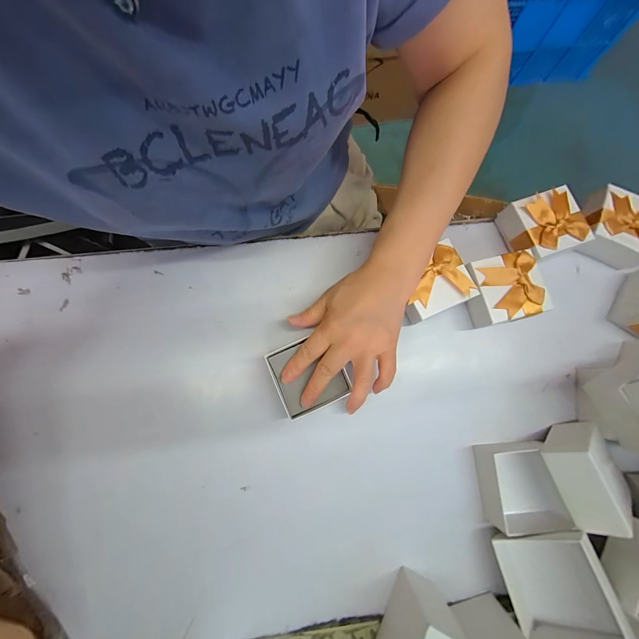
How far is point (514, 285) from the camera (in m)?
0.284
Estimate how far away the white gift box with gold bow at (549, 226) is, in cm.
31.6
